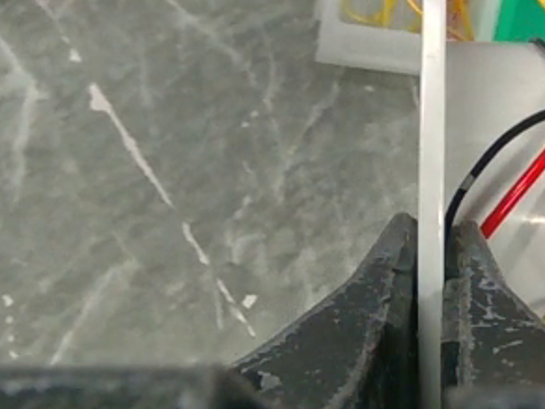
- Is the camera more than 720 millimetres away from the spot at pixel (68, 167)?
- No.
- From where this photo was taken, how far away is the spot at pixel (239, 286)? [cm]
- 51.0 centimetres.
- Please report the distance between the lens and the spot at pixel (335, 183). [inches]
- 21.5 inches.
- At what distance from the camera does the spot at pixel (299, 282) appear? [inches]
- 20.2 inches.
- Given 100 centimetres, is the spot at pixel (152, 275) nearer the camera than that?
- Yes.
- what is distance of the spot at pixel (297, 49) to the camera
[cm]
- 58.9 centimetres.
